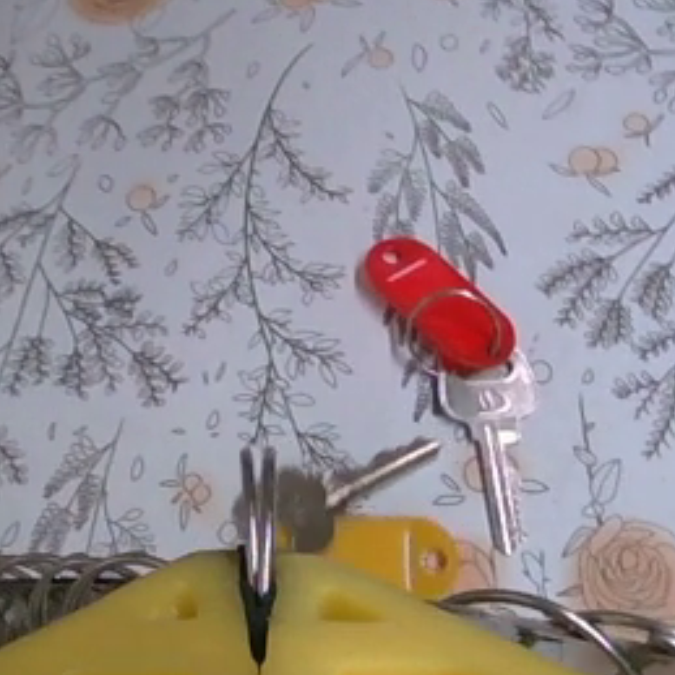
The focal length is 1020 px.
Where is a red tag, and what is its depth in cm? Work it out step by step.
Position in the image: (428, 293)
Endpoints: (414, 329), (466, 277)
Size in pixels = sqrt((466 - 414)^2 + (329 - 277)^2) = 74 px
True size: about 2.0 cm
Depth = focal length * true size / size in pixels = 1020 * 2.0 / 74 = 27.6 cm
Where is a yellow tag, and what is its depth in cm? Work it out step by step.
Position in the image: (413, 553)
Endpoints: (338, 522), (458, 572)
Size in pixels = sqrt((458 - 338)^2 + (572 - 522)^2) = 130 px
True size: about 3.1 cm
Depth = focal length * true size / size in pixels = 1020 * 3.1 / 130 = 24.3 cm
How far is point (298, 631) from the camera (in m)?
0.075
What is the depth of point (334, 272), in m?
0.290
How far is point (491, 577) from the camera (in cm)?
23.8
